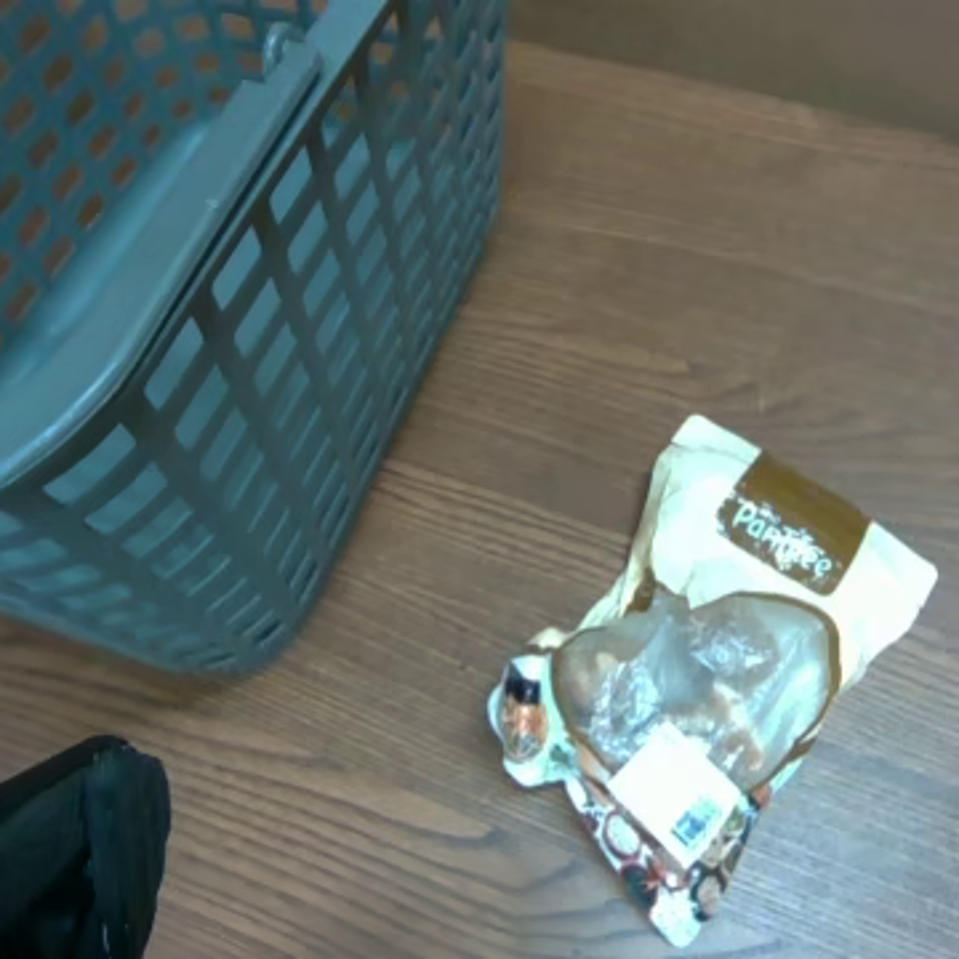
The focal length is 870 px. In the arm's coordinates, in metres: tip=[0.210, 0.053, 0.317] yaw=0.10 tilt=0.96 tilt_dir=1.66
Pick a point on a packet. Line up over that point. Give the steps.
Packet: at (653, 707)
Going straight down, the gripper lands at: (554, 917)
Gap right in the image: about 0.044 m
Gap up in the image: about 0.083 m
Image right, in the arm's axes = (cos(yaw), sin(yaw)) = (cos(0.10), sin(0.10)) = (0.995, 0.100)
Image up, in the arm's axes = (-sin(yaw), cos(yaw)) = (-0.100, 0.995)
Move = gap right * image right + gap up * image up = 0.044 * (0.995, 0.100) + 0.083 * (-0.100, 0.995) = (0.035, 0.087) m
New position = tip + move = (0.210, 0.053) + (0.035, 0.087) = (0.245, 0.140) m
Distance to move = sqrt(0.035^2 + 0.087^2) = 0.094 m
Already lined up (within 0.02 m)? 0.094 >= 0.02, so no
